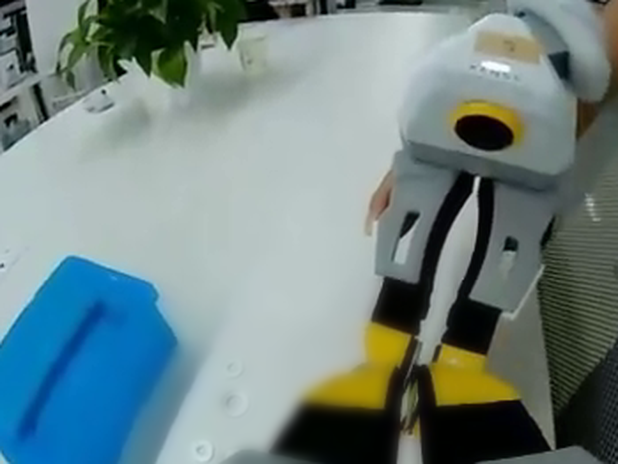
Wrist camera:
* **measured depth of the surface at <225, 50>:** 44 inches
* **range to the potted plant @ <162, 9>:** 19 inches
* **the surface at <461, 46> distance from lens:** 5 inches
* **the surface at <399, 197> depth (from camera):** 7 inches
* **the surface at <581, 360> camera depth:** 8 inches
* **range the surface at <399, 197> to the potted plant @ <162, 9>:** 21 inches
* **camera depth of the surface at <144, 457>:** 8 inches
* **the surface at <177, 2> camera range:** 20 inches
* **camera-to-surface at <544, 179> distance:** 5 inches
